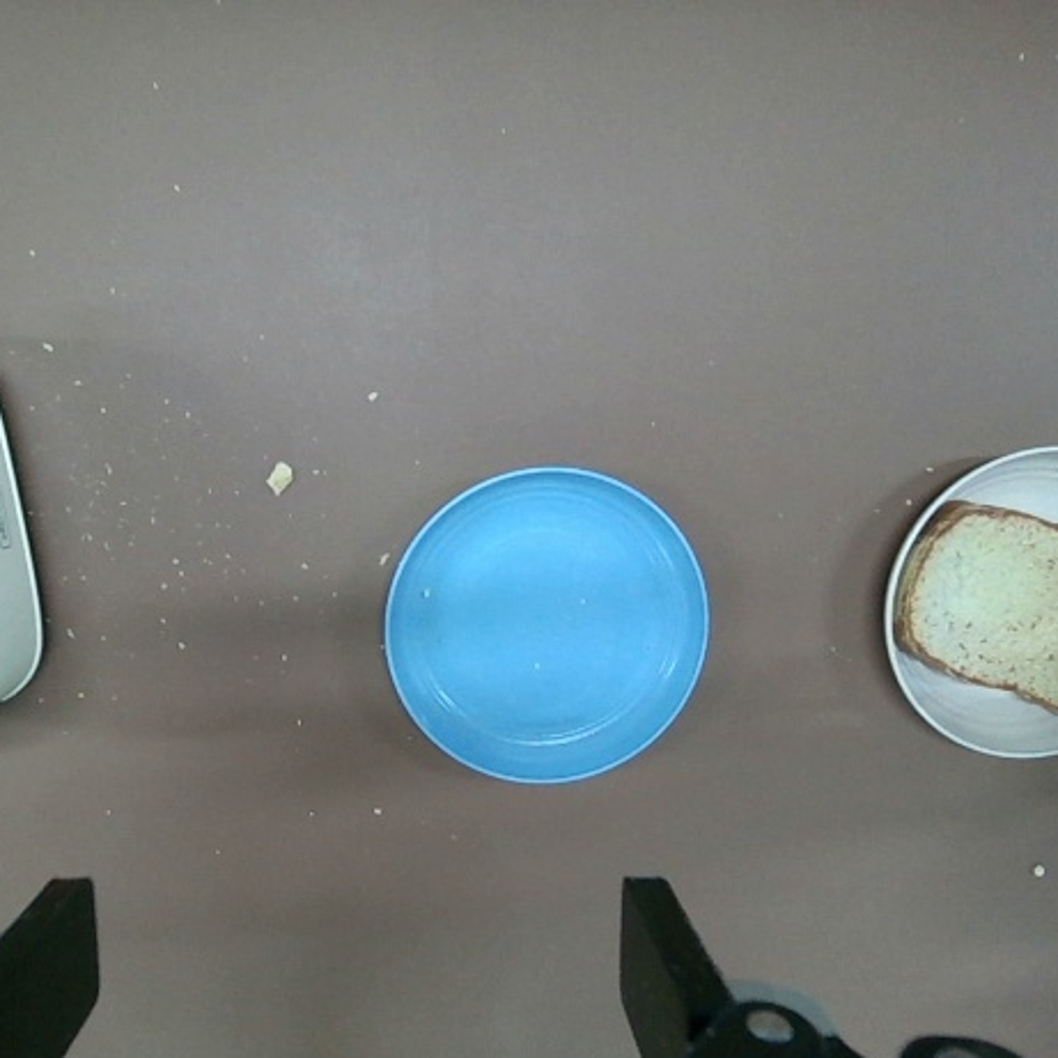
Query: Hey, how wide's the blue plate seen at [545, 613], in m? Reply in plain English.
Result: The blue plate seen at [545, 613] is roughly 0.20 m across.
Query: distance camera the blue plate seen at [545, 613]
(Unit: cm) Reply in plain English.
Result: Looking through the camera, the blue plate seen at [545, 613] is about 56 cm away.
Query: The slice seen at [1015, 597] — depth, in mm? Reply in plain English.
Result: From the viewpoint of this photo, the slice seen at [1015, 597] is 551 mm away.
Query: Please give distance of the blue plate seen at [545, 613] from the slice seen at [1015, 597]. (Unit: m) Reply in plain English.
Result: The direct distance between the blue plate seen at [545, 613] and the slice seen at [1015, 597] works out to 0.29 m.
